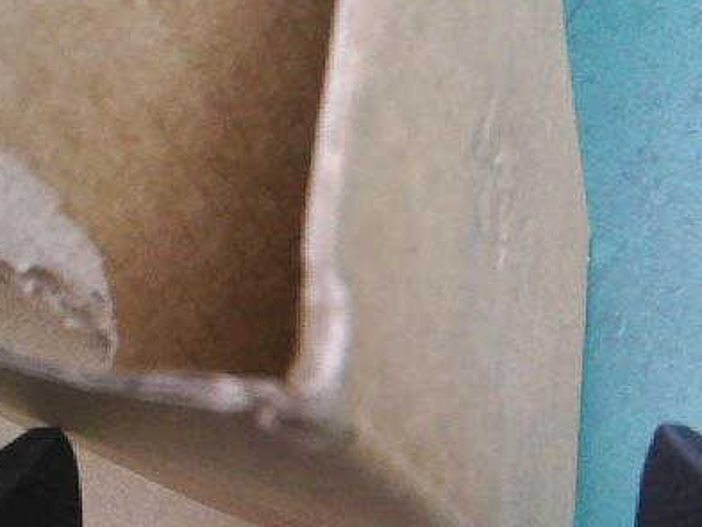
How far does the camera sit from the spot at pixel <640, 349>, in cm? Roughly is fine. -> approx. 23 centimetres
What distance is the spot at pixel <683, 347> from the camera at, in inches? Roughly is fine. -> approx. 9 inches
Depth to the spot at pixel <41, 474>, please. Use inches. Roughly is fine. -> approx. 4 inches
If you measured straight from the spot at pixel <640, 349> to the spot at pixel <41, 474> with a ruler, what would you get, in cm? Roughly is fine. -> approx. 17 centimetres
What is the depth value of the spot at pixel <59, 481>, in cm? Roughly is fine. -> approx. 11 centimetres
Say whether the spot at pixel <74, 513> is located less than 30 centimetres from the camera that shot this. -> yep
